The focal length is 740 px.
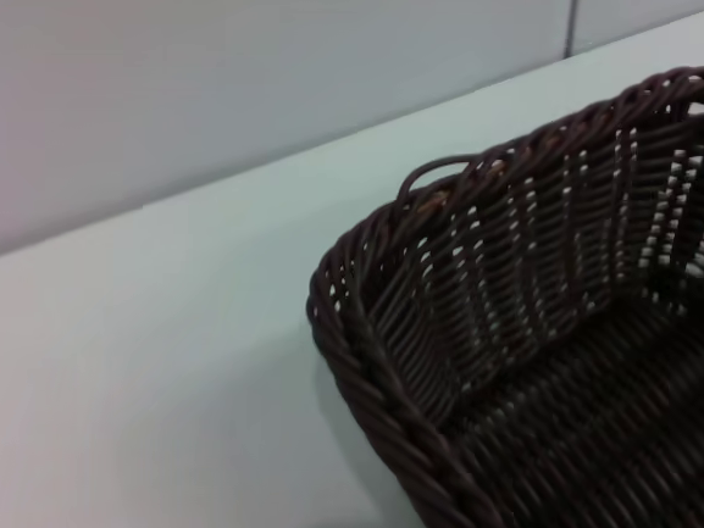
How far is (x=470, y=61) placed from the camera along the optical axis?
487 mm

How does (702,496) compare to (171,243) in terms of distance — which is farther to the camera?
(171,243)

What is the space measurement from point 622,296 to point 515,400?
85 millimetres

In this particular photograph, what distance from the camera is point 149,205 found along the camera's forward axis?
17.86 inches

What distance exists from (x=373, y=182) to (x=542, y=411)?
6.86 inches

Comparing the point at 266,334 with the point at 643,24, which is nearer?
the point at 266,334

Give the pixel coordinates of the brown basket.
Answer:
(371, 331)

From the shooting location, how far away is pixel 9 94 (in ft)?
1.217

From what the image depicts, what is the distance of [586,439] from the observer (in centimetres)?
33.4

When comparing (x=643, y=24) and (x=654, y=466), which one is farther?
(x=643, y=24)

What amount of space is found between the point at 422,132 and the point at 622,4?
167 millimetres

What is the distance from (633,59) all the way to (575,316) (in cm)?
22.0

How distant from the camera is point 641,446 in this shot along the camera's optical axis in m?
0.329

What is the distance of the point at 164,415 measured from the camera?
0.353 m

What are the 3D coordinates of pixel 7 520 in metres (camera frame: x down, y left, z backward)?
(0.110, 0.148, -0.322)

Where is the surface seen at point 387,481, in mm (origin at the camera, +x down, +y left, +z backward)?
(94, -15, -322)

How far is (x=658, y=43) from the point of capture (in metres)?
0.509

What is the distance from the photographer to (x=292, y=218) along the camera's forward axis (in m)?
0.436
